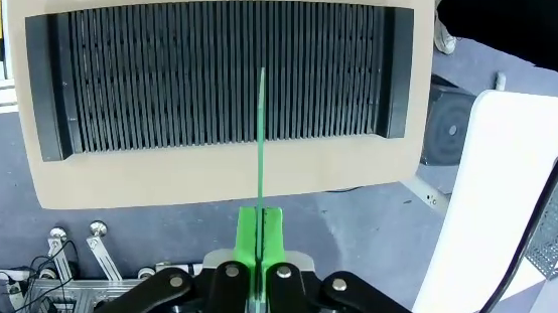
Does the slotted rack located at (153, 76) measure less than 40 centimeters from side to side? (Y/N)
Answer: Y
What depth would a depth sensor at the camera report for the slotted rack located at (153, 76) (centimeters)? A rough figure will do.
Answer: 42 centimeters
